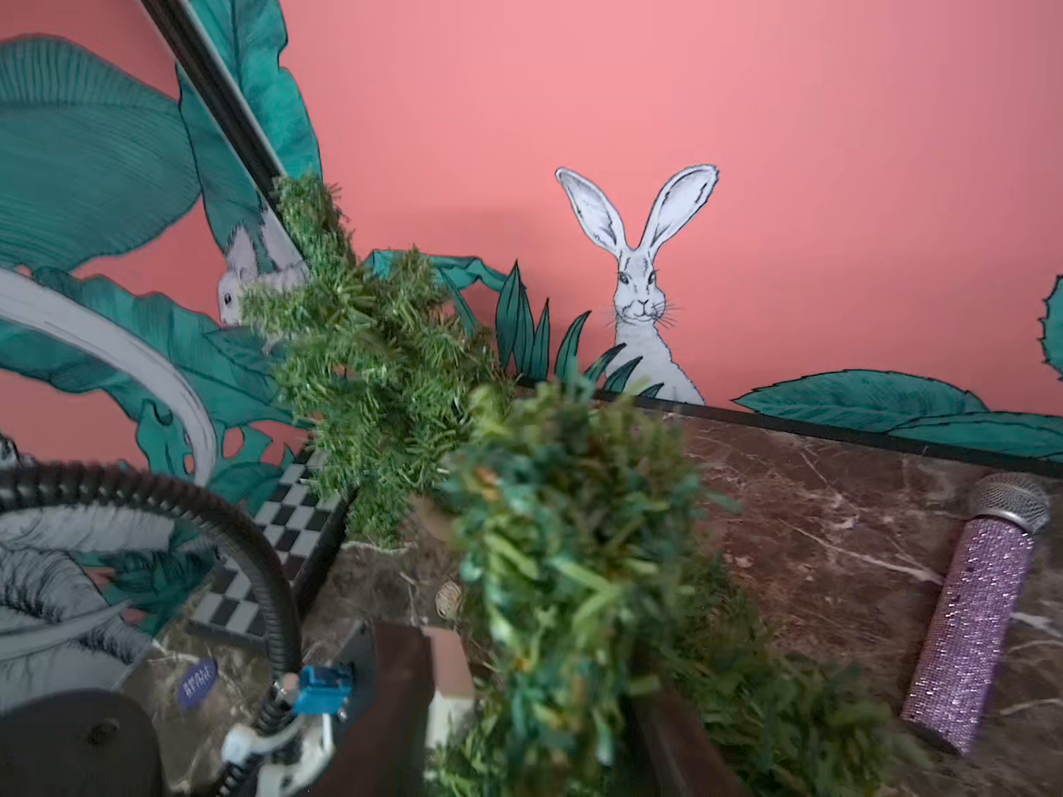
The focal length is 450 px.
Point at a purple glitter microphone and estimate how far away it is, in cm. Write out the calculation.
Pixel: (969, 620)
Opposite edges: (930, 742), (1022, 474)
Apparent span = sqrt((1022 - 930)^2 + (742 - 474)^2) = 283 px
Physical span: about 23.3 cm
Distance from the camera = focal length * physical span / apparent span = 450 * 23.3 / 283 = 37.0 cm
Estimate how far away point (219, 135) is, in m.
0.617
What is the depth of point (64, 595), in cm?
54.4
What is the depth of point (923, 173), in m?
0.359
